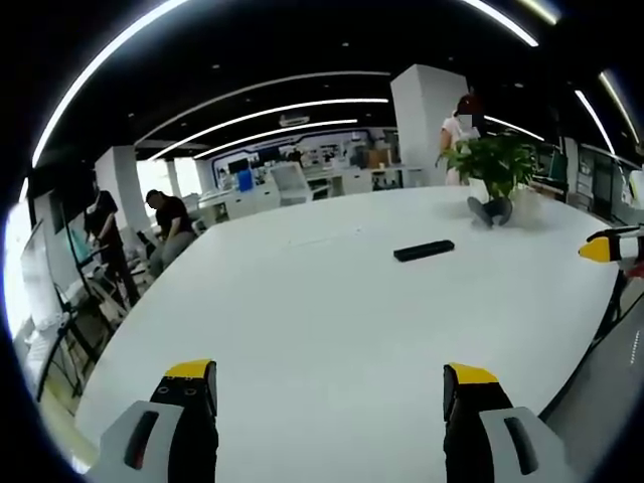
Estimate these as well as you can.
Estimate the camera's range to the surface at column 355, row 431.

It's 15.3 cm away.

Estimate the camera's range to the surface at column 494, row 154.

It's 48.1 cm away.

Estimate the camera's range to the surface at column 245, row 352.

It's 26.2 cm away.

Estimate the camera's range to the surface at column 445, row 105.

It's 210.3 cm away.

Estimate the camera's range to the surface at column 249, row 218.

It's 100.4 cm away.

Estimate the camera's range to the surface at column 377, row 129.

It's 463.0 cm away.

